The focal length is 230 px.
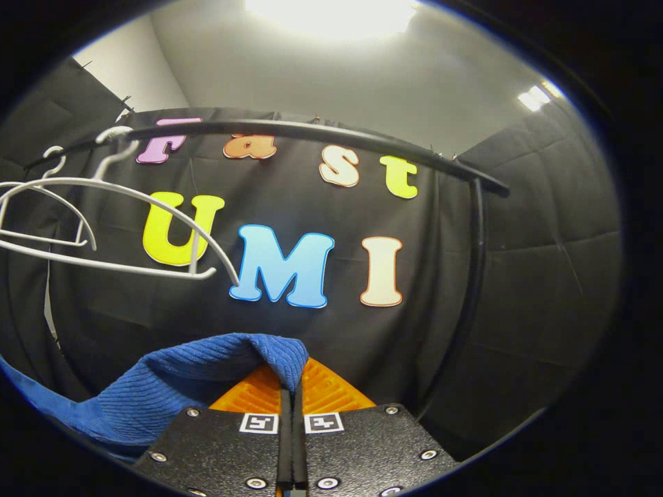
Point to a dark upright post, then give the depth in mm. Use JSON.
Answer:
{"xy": [473, 276], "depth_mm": 667}

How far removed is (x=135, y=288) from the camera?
538mm

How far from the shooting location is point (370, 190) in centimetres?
92.2

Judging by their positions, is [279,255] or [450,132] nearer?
[279,255]

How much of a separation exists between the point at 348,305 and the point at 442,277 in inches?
16.22

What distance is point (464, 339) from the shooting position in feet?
1.911

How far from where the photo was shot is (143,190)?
0.647 metres

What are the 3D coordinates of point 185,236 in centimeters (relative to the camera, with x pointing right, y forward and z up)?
(-51.1, 65.7, 5.3)

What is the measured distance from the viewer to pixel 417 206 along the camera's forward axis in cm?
95.0

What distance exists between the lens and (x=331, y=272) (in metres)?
0.780

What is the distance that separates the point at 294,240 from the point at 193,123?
25.16 inches

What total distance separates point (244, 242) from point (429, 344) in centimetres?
81.7

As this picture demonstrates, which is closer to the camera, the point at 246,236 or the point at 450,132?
the point at 246,236

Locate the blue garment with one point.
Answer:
(179,393)

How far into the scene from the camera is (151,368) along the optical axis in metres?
0.087

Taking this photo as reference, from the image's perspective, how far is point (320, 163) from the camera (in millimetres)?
890

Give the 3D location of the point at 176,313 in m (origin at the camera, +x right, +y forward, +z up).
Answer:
(-0.511, 0.578, -0.253)

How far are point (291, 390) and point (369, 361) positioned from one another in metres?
0.755

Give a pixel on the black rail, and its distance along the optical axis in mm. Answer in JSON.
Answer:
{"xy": [331, 134], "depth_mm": 172}

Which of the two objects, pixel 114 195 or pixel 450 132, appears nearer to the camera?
pixel 114 195
